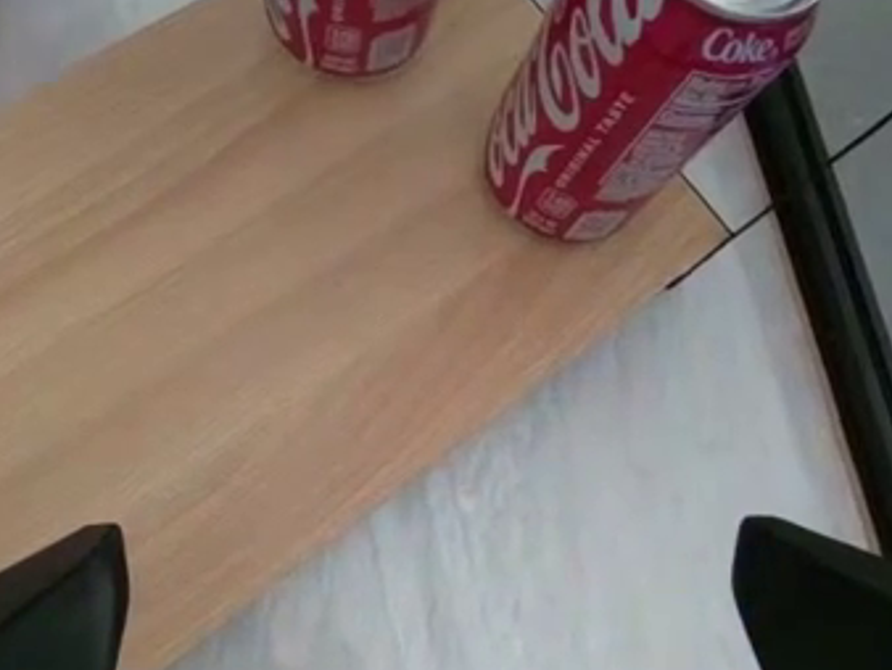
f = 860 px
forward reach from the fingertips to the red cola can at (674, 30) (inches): 5.8
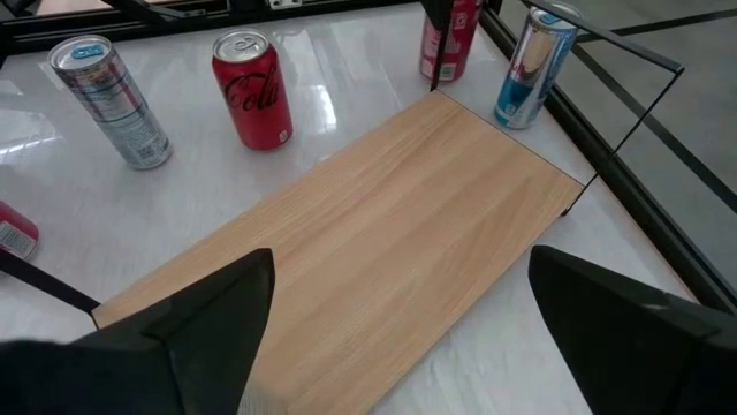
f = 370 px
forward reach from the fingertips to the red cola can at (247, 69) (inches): 11.1
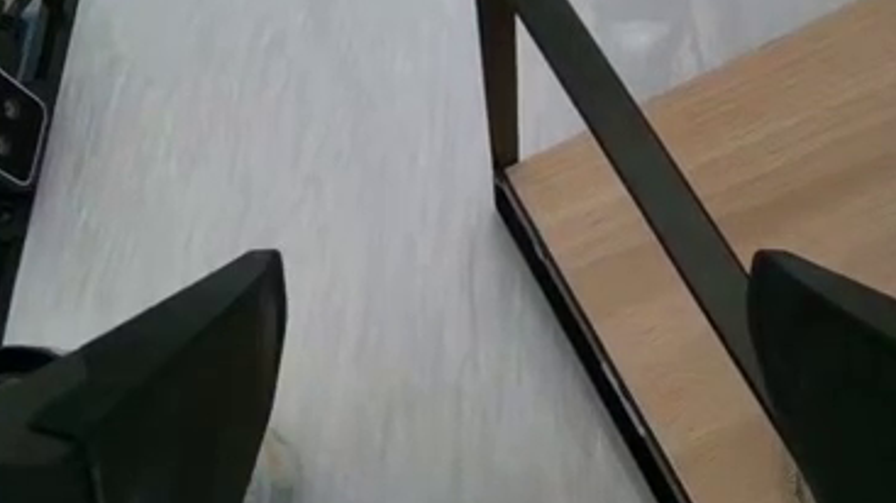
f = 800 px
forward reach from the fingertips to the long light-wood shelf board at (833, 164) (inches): 6.8
